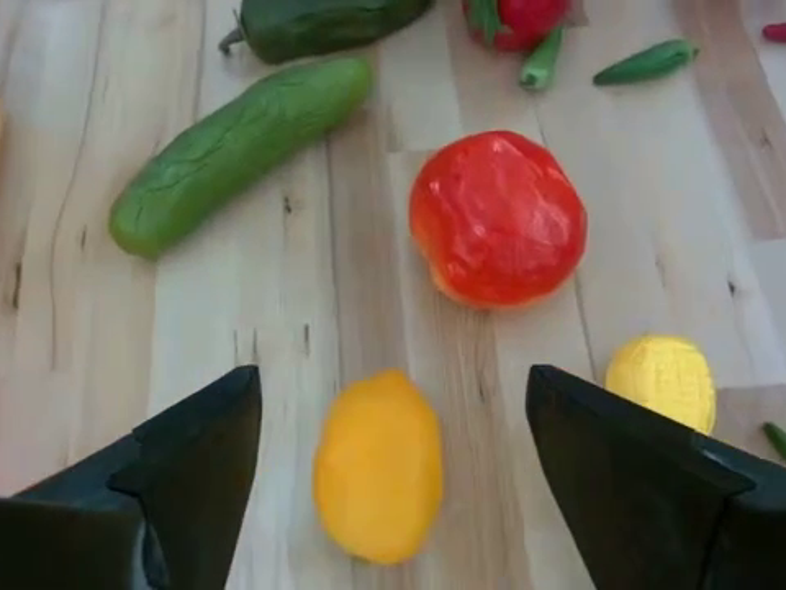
The red tomato at pixel (498,220) lies to the gripper's right.
Seen from the hand camera, aiming at the red tomato at pixel (498,220) calls for a shift up.
The forward offset of the yellow lemon at pixel (659,376) from the gripper's fingertips along the gripper's pointing direction is 9.7cm.
Seen from the wrist camera, the yellow lemon at pixel (659,376) is offset from the fingertips by 11.8cm right.
